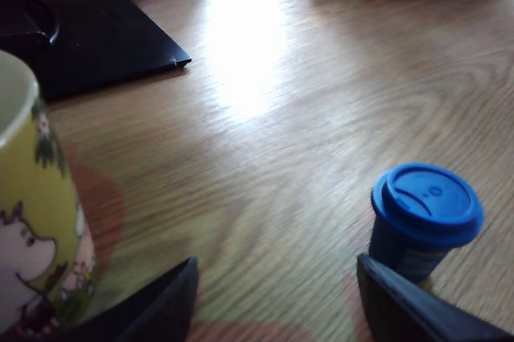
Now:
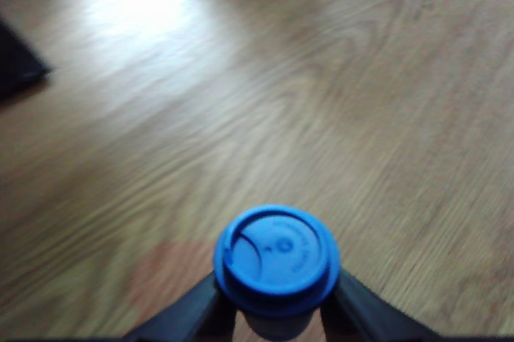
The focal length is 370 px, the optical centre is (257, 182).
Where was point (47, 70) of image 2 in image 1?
[190, 61]
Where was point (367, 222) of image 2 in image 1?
[511, 226]
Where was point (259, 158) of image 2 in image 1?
[387, 154]
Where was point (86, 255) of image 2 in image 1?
[217, 207]
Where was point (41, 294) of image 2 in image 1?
[172, 232]
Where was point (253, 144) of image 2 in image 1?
[380, 142]
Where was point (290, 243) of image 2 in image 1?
moved
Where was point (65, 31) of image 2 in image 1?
[202, 38]
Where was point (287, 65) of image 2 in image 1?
[410, 86]
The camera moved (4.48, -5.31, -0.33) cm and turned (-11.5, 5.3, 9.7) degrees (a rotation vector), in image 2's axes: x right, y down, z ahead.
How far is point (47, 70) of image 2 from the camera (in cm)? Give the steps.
Same point in image 1: (190, 61)
Lens distortion: small
Without the rotation = (190, 61) rotated by (11.5, -5.3, -9.7) degrees = (117, -14)
Disparity in y = -14 - 70 = -84 px
Pixels from centre = -14 - 182 = -196 px
Depth = (focal length * move down - pixels from centre * move ahead) / disparity = (370 * (-5.31) - (-196) * (-0.33)) / (-84) = (-1964.7 - 64.68) / (-84) = -2029.38 / (-84) = 24.2 cm
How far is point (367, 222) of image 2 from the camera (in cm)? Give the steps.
Same point in image 1: (511, 226)
Lens distortion: small
Without the rotation = (511, 226) rotated by (11.5, -5.3, -9.7) degrees = (463, 113)
Disparity in y = 113 - 222 = -109 px
Pixels from centre = 113 - 182 = -69 px
Depth = (focal length * move down - pixels from centre * move ahead) / disparity = (370 * (-5.31) - (-69) * (-0.33)) / (-109) = (-1964.7 - 22.77) / (-109) = -1987.47 / (-109) = 18.2 cm
